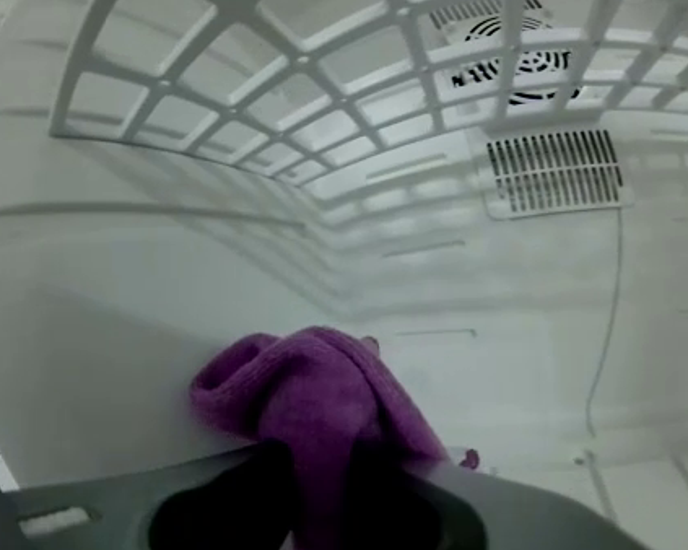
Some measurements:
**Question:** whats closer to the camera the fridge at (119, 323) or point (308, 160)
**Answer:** The fridge at (119, 323).

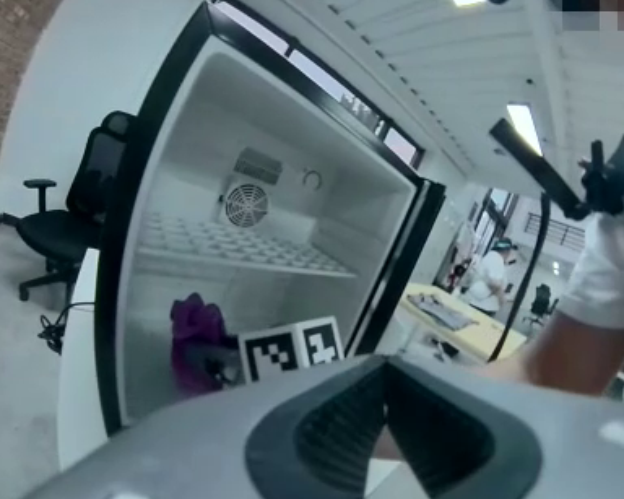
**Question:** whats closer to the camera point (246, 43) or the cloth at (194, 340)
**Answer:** Point (246, 43).

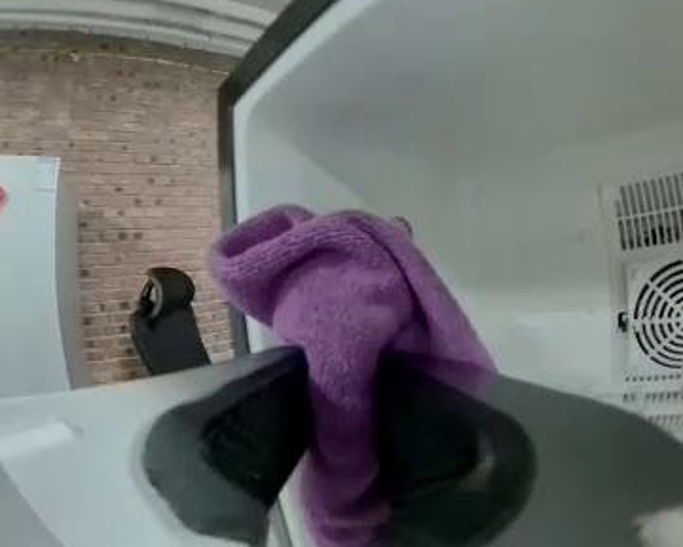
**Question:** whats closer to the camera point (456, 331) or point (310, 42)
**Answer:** Point (310, 42).

